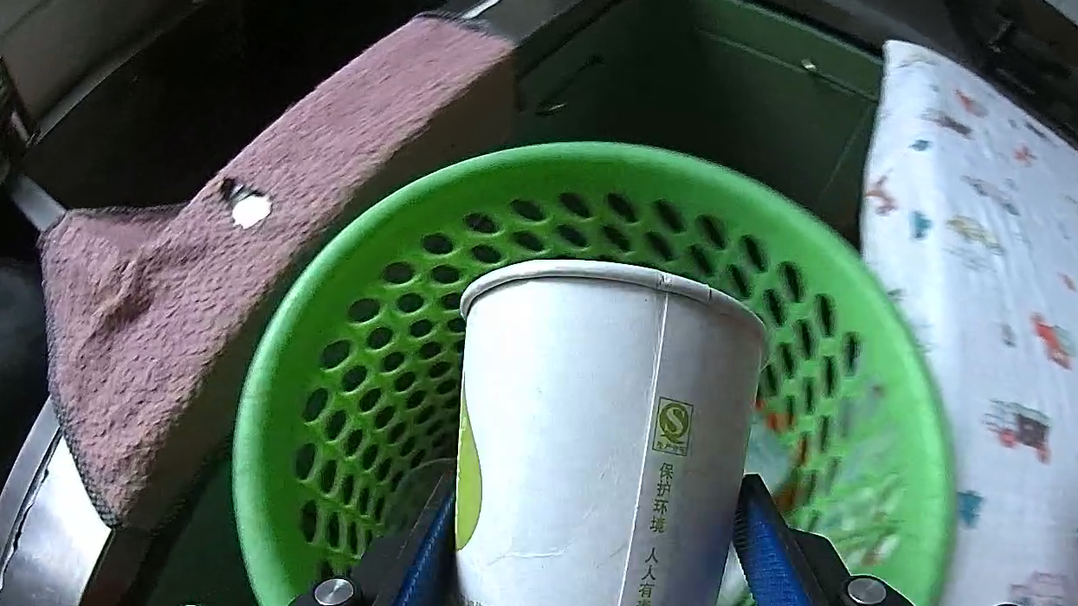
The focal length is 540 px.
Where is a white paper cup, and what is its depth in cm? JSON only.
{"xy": [608, 382], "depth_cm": 8.9}
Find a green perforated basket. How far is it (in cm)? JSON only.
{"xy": [353, 382], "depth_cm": 22.0}
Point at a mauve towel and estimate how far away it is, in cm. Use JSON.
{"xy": [161, 300], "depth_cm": 19.6}
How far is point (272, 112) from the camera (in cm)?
53.7
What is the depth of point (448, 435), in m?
0.332
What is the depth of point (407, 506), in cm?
28.0
